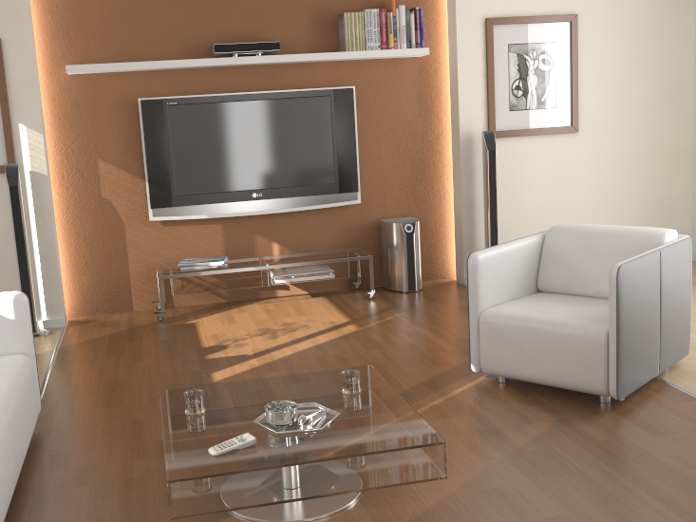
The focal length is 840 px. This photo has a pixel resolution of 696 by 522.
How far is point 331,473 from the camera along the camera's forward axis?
284 cm

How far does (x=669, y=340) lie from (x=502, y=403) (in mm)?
900

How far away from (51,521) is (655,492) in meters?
2.13

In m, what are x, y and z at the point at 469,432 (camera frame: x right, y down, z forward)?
(0.52, 0.73, 3.61)

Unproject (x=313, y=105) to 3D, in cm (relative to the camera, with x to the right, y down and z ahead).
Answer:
(-25, -115, 623)

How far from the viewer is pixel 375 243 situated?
6612 mm

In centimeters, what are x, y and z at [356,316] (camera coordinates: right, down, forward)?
(6, 38, 572)

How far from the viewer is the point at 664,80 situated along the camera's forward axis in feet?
22.0

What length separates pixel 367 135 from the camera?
21.2ft

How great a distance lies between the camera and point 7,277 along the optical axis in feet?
18.8

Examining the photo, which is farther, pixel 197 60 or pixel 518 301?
pixel 197 60

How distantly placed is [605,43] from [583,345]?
11.7ft

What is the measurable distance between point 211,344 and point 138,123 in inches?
73.1

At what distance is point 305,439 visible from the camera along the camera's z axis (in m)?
2.82

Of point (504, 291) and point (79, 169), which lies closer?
point (504, 291)

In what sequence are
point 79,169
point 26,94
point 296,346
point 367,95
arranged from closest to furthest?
point 296,346 < point 26,94 < point 79,169 < point 367,95

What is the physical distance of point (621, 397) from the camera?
376cm

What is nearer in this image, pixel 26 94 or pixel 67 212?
pixel 26 94

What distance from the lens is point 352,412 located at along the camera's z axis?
3056 mm

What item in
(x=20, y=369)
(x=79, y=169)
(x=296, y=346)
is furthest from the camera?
(x=79, y=169)

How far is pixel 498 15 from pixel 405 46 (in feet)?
2.39

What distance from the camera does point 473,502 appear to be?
2.97 metres

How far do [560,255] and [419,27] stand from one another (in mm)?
2539
